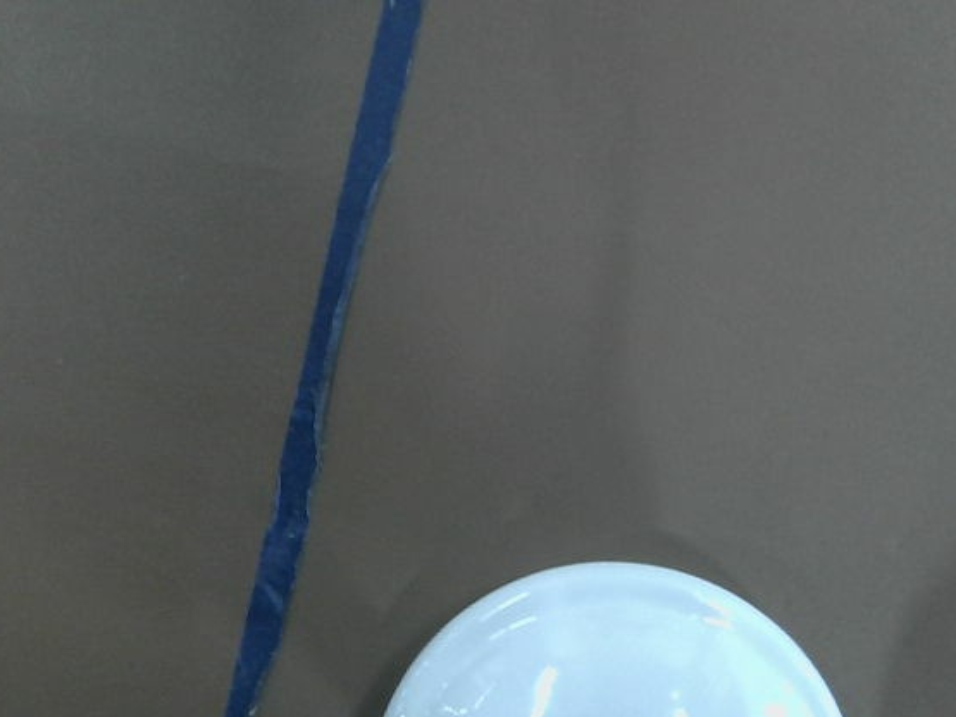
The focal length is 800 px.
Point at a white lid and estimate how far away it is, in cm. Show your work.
Position in the image: (617, 692)
Edge pixels: (393, 694), (831, 694)
Span in the image = 831 - 393 = 438 px
Physical span: about 9.6 cm
Depth = focal length * physical span / span in the image = 800 * 9.6 / 438 = 17.5 cm
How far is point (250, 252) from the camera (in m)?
0.189
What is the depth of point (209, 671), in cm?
19.0
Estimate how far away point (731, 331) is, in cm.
18.5
